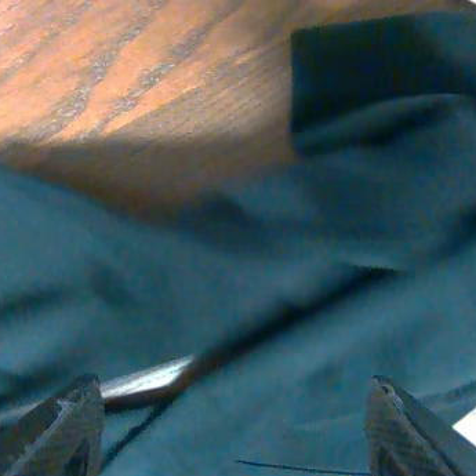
### Is the separation between the black fabric at [402, 243] and the tool tip below 0.3 m? (yes/no)
yes

